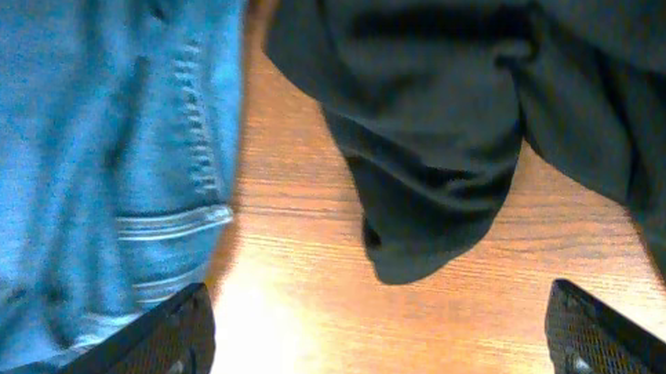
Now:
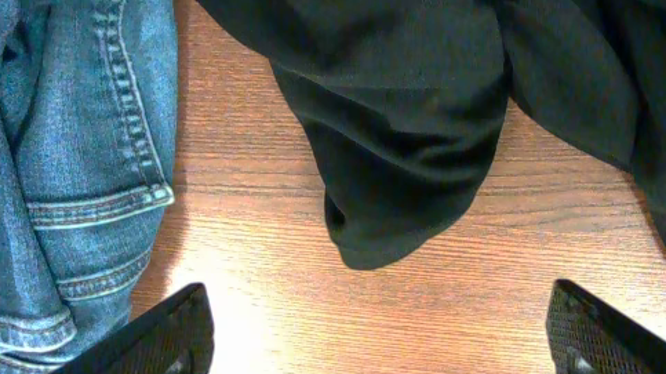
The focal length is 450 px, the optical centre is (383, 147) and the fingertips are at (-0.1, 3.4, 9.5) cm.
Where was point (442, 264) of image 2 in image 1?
[462, 283]
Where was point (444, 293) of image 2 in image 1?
[464, 309]
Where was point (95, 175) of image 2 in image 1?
[169, 196]
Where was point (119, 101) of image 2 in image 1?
[191, 133]
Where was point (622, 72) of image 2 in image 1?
[618, 123]
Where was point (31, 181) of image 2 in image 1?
[120, 199]
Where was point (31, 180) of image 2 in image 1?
[120, 198]
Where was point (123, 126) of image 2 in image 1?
[193, 154]
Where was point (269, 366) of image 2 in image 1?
[303, 371]
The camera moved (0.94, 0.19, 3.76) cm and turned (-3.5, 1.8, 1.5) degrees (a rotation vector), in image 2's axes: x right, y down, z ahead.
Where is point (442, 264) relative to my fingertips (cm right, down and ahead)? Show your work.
Match in image 1: (462, 283)
Lens distortion: small
With the camera's turn undone = (462, 283) rotated by (3.5, -1.8, -1.5) degrees = (449, 251)
Disparity in y = 251 - 264 = -13 px
Pixels from centre = 251 - 147 = 104 px
Depth = (focal length · move down - pixels from centre · move ahead) / disparity = (450 · 0.19 - 104 · 3.76) / (-13) = (85.5 - 391.04) / (-13) = -305.54 / (-13) = 23.5 cm
Right of the camera = (x - centre x) · depth / focal length = (442 - 383) · 23.5 / 450 = 3.1 cm
Down from the camera = (y - centre y) · depth / focal length = (264 - 147) · 23.5 / 450 = 6.1 cm
Offset = (right, down, depth) - fingertips = (3.1, 6.1, 23.5) - (-0.1, 3.4, 9.5) = (3.2, 2.7, 14.0) cm
Is that point where the fingertips would close? no
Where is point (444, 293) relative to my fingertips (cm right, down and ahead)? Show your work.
Match in image 1: (464, 309)
Lens distortion: small
With the camera's turn undone = (464, 309) rotated by (3.5, -1.8, -1.5) degrees = (452, 276)
Disparity in y = 276 - 293 = -17 px
Pixels from centre = 276 - 147 = 129 px
Depth = (focal length · move down - pixels from centre · move ahead) / disparity = (450 · 0.19 - 129 · 3.76) / (-17) = (85.5 - 485.04) / (-17) = -399.54 / (-17) = 23.5 cm
Right of the camera = (x - centre x) · depth / focal length = (444 - 383) · 23.5 / 450 = 3.2 cm
Down from the camera = (y - centre y) · depth / focal length = (293 - 147) · 23.5 / 450 = 7.6 cm
Offset = (right, down, depth) - fingertips = (3.2, 7.6, 23.5) - (-0.1, 3.4, 9.5) = (3.3, 4.2, 14.0) cm
Is that point where the fingertips would close? no
